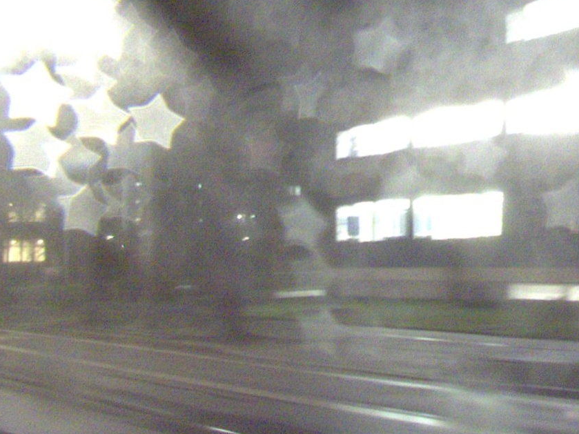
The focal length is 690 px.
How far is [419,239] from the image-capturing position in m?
25.7

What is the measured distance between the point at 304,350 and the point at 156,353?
2558 mm

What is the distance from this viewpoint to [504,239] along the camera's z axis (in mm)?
23034

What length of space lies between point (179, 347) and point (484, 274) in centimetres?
1358

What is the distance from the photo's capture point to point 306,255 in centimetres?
3624

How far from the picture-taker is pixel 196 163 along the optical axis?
249 feet

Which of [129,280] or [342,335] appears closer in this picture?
[342,335]

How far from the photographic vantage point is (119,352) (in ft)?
39.8

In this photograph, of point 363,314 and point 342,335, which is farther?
point 363,314

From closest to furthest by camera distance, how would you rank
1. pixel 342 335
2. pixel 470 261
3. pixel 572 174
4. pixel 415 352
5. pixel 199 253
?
pixel 415 352
pixel 342 335
pixel 572 174
pixel 470 261
pixel 199 253

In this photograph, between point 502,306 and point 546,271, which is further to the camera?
point 546,271

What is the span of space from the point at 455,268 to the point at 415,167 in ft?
13.5

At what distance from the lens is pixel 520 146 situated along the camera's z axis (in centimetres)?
2259

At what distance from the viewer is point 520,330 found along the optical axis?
45.0 ft

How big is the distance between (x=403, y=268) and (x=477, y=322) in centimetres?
1036

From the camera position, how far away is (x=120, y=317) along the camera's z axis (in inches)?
748

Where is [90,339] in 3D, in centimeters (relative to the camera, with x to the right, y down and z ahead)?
(-411, 248, 1477)

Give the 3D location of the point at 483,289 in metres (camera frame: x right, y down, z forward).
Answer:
(6.82, 2.45, 23.48)

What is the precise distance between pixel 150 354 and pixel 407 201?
16167 mm

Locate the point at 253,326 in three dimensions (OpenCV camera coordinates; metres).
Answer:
(-0.81, 2.51, 16.32)

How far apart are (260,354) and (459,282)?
13.9 m

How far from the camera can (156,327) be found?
620 inches

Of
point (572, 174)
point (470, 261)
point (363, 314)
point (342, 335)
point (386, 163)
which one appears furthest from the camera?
point (386, 163)
